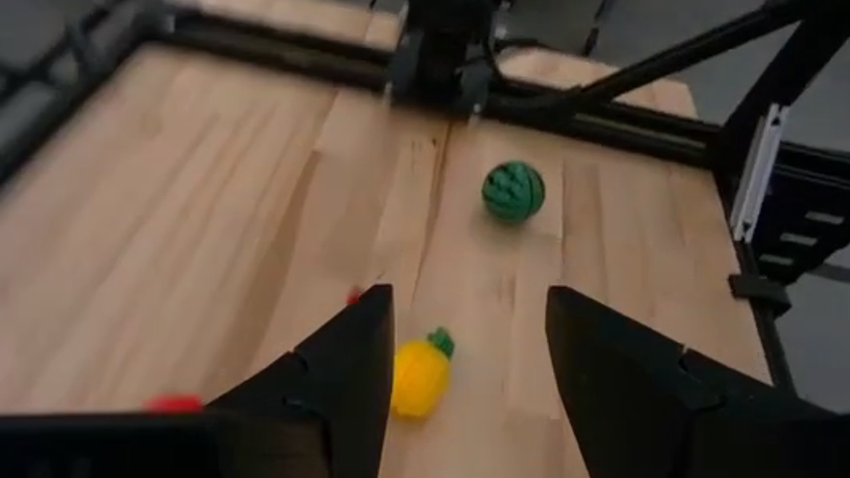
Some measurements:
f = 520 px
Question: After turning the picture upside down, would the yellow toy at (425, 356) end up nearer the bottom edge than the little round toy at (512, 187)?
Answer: no

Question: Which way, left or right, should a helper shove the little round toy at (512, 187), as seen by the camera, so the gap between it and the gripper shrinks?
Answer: left

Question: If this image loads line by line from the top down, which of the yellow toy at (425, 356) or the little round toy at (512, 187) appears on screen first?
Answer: the little round toy

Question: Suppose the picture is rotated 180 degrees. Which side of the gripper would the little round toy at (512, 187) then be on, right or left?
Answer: left

